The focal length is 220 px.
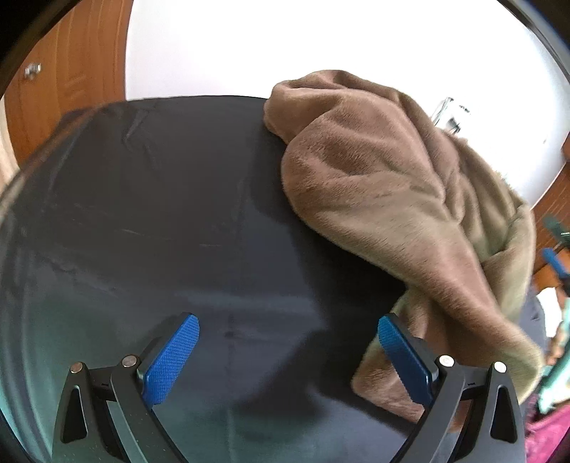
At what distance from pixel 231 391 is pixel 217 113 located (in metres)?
0.324

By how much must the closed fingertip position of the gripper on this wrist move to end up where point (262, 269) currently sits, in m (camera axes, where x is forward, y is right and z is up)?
(0.011, -0.017, 0.020)

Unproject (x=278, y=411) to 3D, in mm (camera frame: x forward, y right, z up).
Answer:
(96, -5, -90)

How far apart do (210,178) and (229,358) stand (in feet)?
0.475

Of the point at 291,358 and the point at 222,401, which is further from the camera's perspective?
the point at 291,358

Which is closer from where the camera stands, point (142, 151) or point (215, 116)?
point (142, 151)

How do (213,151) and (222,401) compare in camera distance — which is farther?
(213,151)

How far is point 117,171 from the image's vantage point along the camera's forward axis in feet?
0.526

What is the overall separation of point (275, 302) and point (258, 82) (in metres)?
1.373

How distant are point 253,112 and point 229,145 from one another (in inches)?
4.49

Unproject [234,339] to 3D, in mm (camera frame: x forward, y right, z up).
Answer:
(114, -30, -52)

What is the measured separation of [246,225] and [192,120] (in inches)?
7.99

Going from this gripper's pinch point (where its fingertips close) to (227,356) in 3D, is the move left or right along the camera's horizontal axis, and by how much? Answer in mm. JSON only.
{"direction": "left", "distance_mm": 33}

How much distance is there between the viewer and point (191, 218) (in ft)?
0.486

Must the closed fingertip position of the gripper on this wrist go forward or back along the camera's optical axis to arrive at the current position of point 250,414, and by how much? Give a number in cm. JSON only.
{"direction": "back", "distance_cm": 3.9}

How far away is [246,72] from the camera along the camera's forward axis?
0.967m

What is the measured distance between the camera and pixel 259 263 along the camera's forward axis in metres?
0.144

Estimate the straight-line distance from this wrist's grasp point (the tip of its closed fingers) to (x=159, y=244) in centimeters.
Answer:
9.5

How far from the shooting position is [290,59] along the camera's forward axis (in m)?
0.913

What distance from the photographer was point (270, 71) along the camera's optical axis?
97.0 cm

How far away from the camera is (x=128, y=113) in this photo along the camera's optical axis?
232 millimetres

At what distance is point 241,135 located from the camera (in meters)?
0.232

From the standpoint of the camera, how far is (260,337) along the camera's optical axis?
118 mm

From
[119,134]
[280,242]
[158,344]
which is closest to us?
[158,344]

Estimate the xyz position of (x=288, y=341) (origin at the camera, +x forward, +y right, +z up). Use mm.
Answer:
(120, 0, -55)

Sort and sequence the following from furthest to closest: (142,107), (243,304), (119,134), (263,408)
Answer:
1. (142,107)
2. (119,134)
3. (243,304)
4. (263,408)

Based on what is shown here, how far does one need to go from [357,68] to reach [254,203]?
137.0cm
